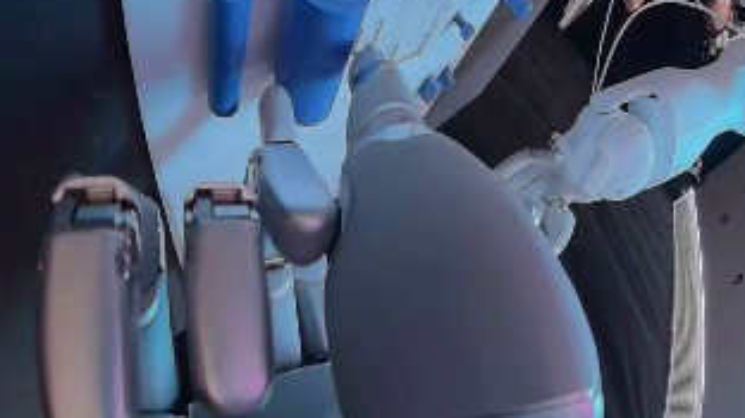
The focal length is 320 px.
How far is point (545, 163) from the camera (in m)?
0.373
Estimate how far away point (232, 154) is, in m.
0.183
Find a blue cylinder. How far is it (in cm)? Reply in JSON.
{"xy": [325, 1], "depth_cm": 11.1}
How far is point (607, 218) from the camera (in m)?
1.401
